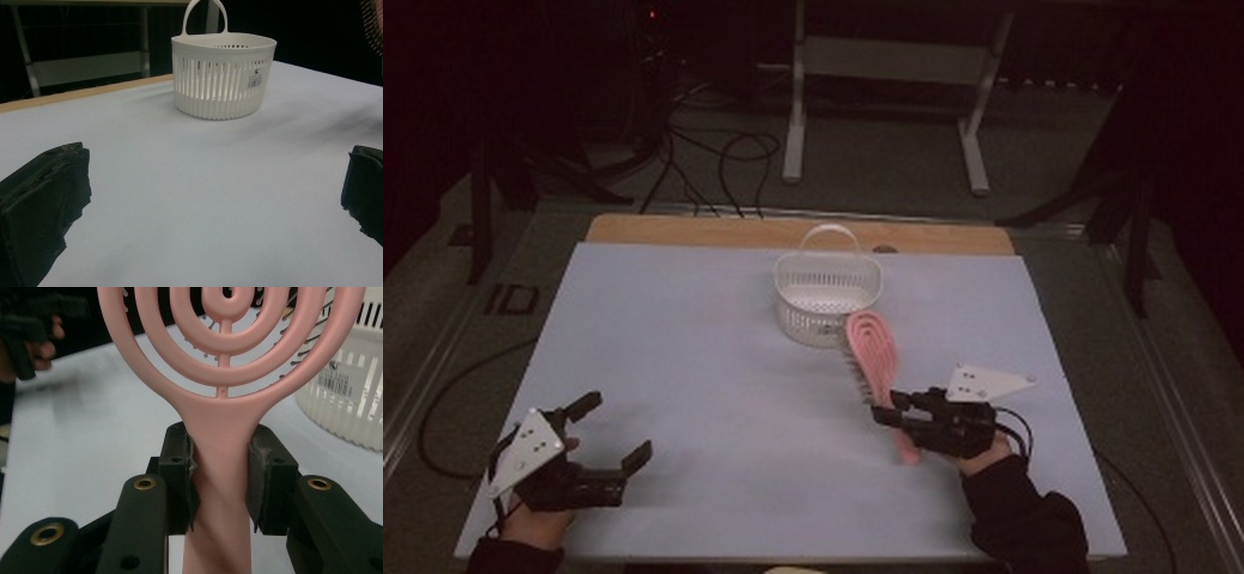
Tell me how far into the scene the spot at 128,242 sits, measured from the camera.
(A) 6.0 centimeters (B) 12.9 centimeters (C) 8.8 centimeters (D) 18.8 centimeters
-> D
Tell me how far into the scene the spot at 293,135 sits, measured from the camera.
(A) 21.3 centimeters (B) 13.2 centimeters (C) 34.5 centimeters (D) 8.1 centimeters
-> C
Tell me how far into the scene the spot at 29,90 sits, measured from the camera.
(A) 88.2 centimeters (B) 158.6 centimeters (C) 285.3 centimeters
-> B
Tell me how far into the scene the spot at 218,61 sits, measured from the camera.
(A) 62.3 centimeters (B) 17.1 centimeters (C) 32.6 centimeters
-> C
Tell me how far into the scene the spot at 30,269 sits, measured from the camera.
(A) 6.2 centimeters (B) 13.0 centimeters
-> A
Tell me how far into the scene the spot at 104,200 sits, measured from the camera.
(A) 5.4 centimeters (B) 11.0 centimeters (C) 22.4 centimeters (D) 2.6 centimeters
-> C
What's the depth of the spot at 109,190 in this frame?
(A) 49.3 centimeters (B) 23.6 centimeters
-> B
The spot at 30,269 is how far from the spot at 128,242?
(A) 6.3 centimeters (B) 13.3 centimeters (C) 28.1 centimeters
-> B
